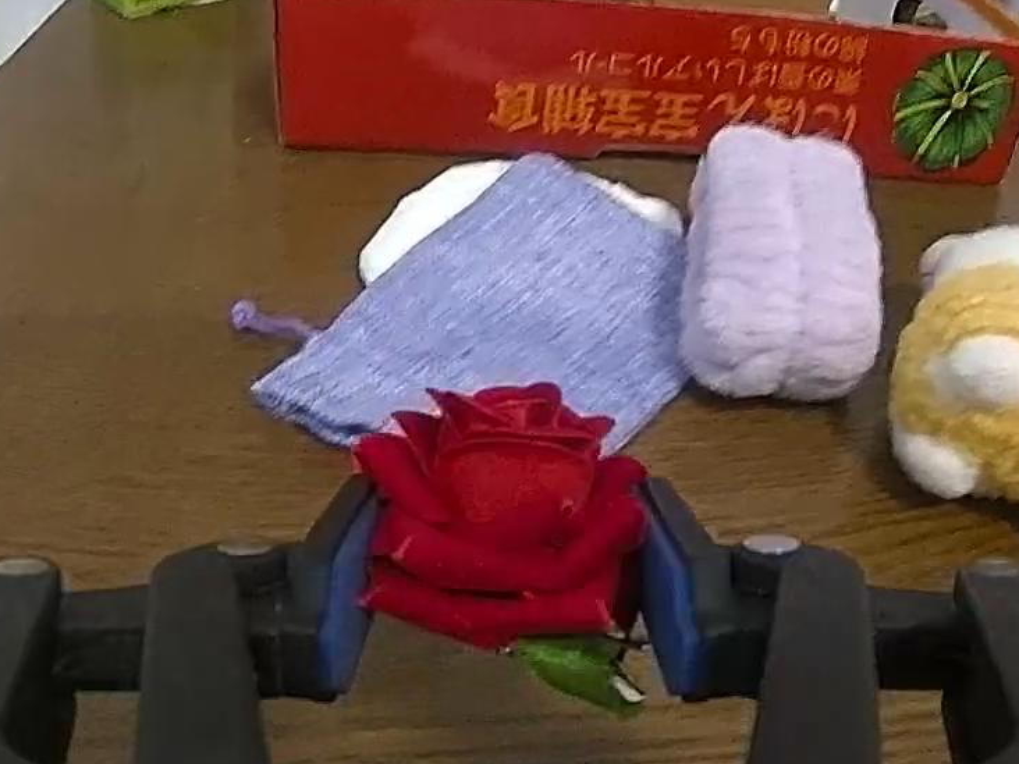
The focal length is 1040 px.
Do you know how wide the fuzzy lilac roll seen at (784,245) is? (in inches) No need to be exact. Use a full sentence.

In reality, the fuzzy lilac roll seen at (784,245) is 2 inches wide.

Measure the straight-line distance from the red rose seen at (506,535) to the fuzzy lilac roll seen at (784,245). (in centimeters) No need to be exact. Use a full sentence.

The 3D distance between the red rose seen at (506,535) and the fuzzy lilac roll seen at (784,245) comes to 18 centimeters.

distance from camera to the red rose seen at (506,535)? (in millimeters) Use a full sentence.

The red rose seen at (506,535) sits 129 millimeters from the camera.

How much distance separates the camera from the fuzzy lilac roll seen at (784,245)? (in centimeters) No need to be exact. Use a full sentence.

From where the picture was taken, the fuzzy lilac roll seen at (784,245) is about 29 centimeters away.

